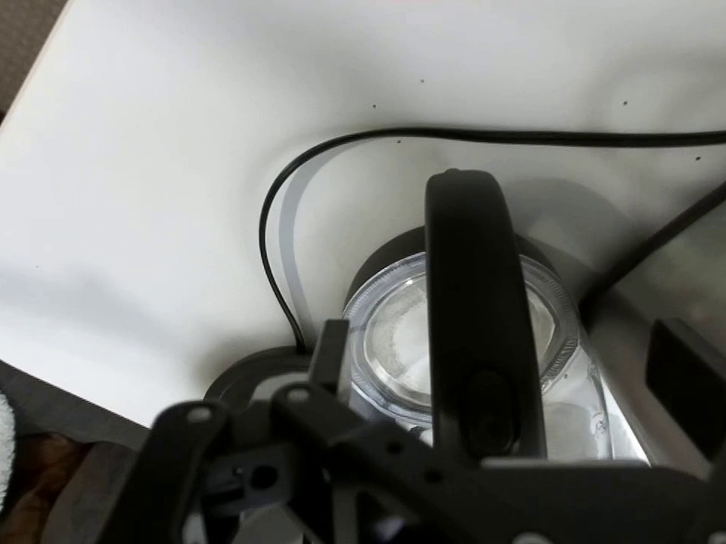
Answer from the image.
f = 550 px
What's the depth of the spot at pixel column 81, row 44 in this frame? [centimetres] roughly 28.7 centimeters
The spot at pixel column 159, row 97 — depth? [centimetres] roughly 30.2 centimeters
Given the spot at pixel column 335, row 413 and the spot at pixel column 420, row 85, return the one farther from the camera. the spot at pixel column 420, row 85
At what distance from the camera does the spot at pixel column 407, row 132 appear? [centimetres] roughly 30.7 centimeters
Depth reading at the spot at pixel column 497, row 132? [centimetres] roughly 30.6 centimeters
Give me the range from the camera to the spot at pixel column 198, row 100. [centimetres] roughly 30.2 centimeters
